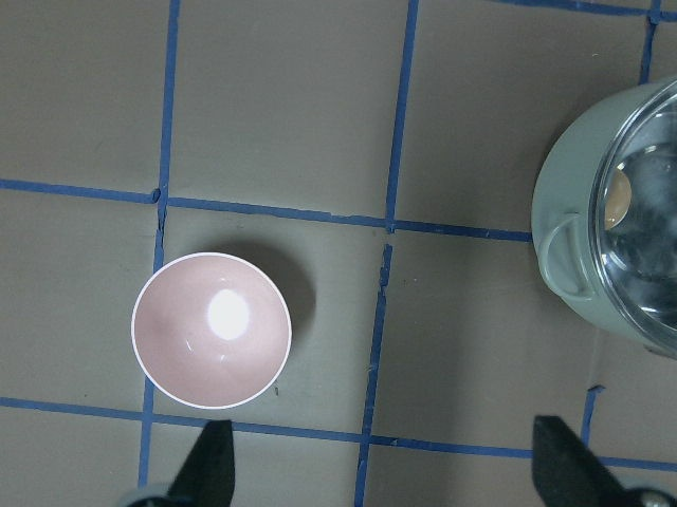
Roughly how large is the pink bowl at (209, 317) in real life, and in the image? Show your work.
Real size ≈ 14.7 cm
Opposite edges: (131, 330), (290, 330)
Size in pixels = 290 - 131 = 159 px
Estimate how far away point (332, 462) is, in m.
0.540
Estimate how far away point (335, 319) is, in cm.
52.5
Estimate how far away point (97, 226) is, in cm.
51.7
